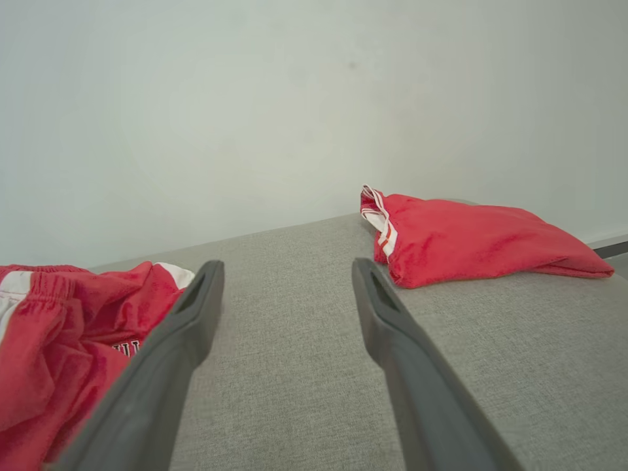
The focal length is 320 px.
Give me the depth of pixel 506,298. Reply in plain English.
Its depth is about 27.5 cm.
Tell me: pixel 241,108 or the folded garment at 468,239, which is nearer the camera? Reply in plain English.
The folded garment at 468,239 is the nearer one.
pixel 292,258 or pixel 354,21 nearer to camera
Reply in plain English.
Pixel 292,258 sits closer.
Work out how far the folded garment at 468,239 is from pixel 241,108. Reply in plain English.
~43.0 cm
